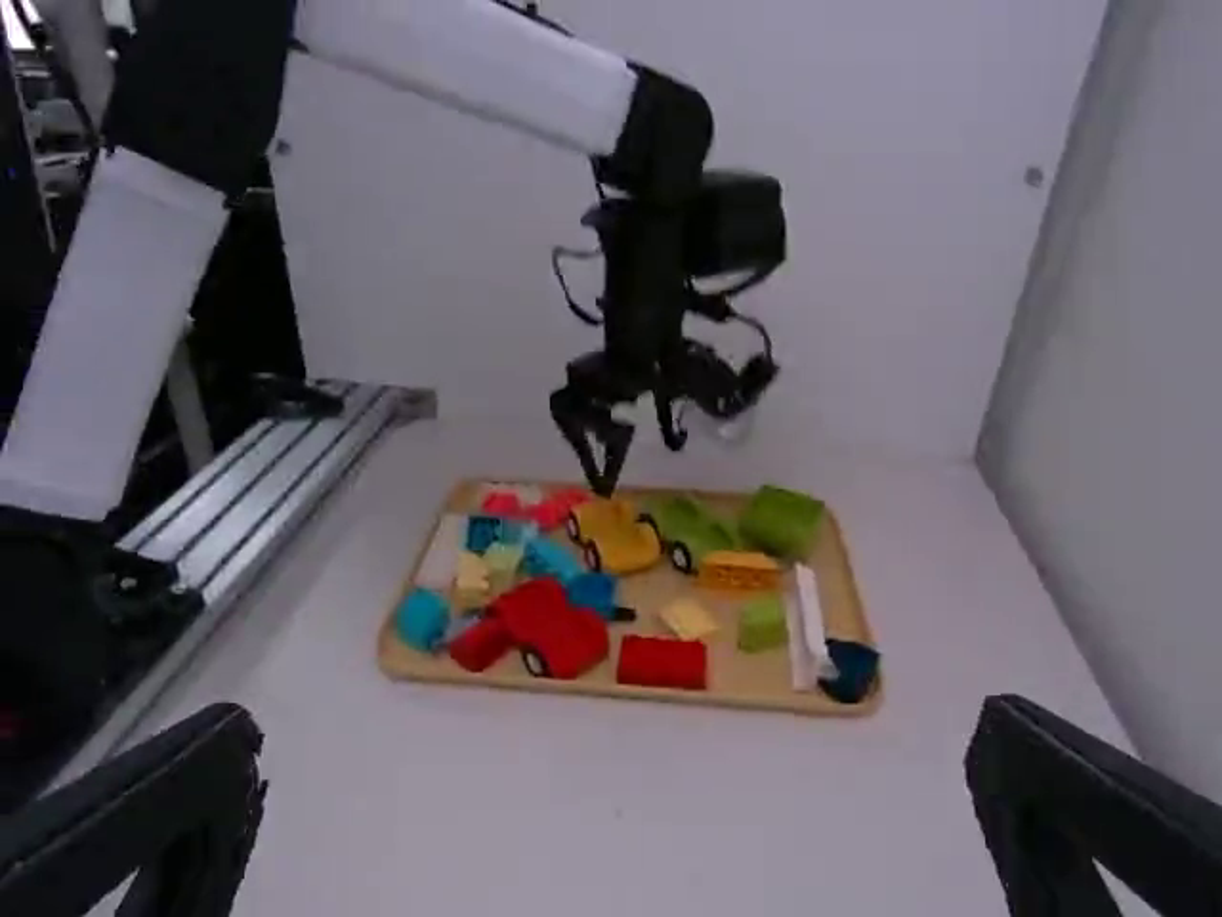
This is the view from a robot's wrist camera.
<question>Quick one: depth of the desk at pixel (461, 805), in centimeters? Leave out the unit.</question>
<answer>46.4</answer>
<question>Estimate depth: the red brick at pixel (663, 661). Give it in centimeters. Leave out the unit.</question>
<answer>54.2</answer>
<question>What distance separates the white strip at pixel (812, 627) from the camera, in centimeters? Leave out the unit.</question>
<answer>55.0</answer>
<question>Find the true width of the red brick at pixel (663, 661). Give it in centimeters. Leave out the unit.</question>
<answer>3.6</answer>
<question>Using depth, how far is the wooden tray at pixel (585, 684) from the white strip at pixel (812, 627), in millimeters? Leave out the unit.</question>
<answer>171</answer>
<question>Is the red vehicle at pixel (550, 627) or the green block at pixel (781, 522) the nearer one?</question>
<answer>red vehicle</answer>
